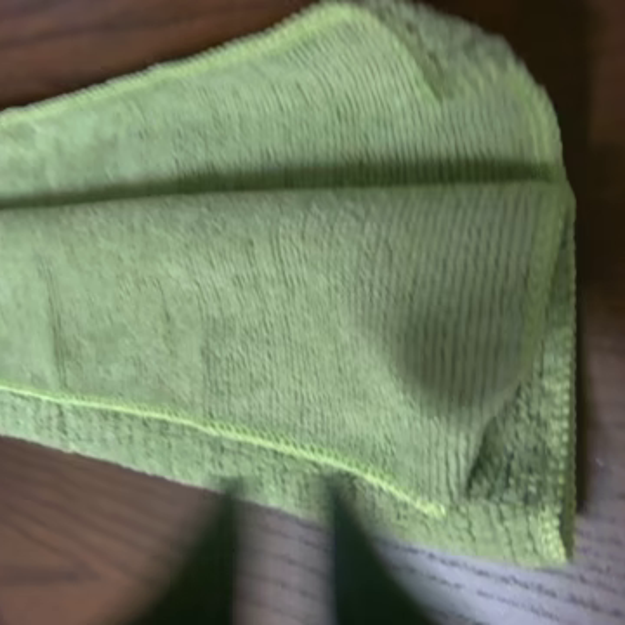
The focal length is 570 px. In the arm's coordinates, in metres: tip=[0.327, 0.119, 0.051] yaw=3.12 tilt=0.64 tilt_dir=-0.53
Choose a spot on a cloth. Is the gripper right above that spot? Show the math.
Cloth: pixel (221, 259)
Going straight down, the gripper lands at: (380, 437)
Offset right in the picture ≈ -0.044 m
Offset up in the picture ≈ 0.041 m
Picture right, in the arm's axes = (cos(yaw), sin(yaw)) = (cos(3.12), sin(3.12)) = (-1.000, 0.022)
Picture up, in the arm's axes = (-sin(yaw), cos(yaw)) = (-0.022, -1.000)
Move = offset right * picture right + offset up * picture up = -0.044 * (-1.000, 0.022) + 0.041 * (-0.022, -1.000) = (0.043, -0.042) m
Goal = tip + move = (0.327, 0.119) + (0.043, -0.042) = (0.370, 0.077) m
Length of the move = sqrt(0.043^2 + (-0.042)^2) = 0.060 m
Lined up (within 0.02 m)? 0.060 >= 0.02, so no
